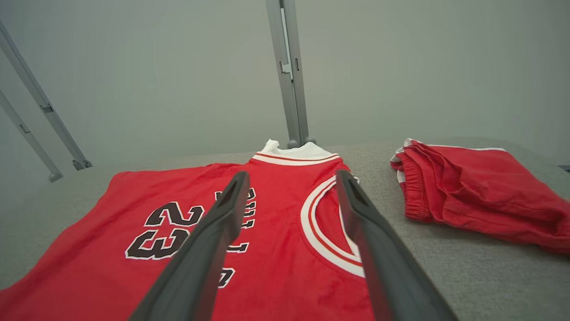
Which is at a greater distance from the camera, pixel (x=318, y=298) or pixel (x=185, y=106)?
pixel (x=185, y=106)
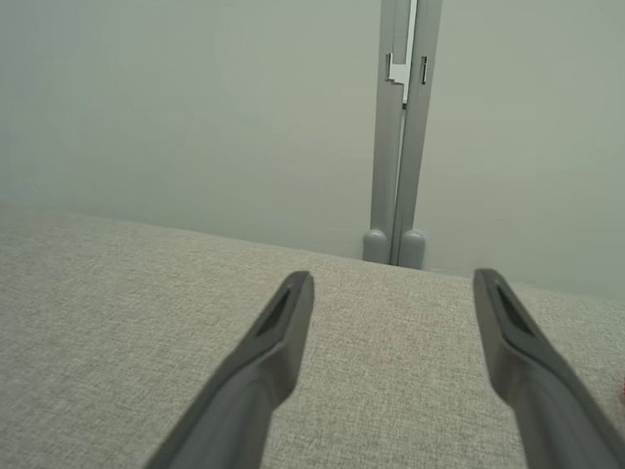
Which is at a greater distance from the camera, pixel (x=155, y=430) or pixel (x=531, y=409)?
pixel (x=155, y=430)
